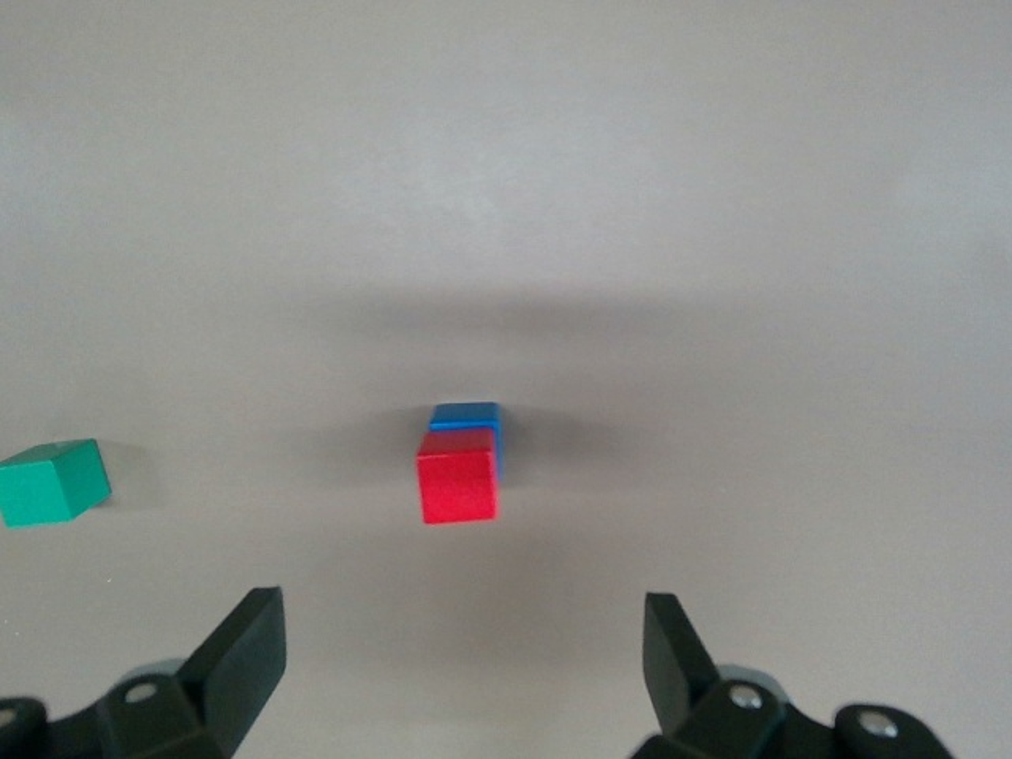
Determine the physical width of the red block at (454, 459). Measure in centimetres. 4.8 centimetres
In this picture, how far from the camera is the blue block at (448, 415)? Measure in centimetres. 45.6 centimetres
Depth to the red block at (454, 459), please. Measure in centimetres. 38.7 centimetres
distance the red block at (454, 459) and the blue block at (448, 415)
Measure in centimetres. 7.4 centimetres
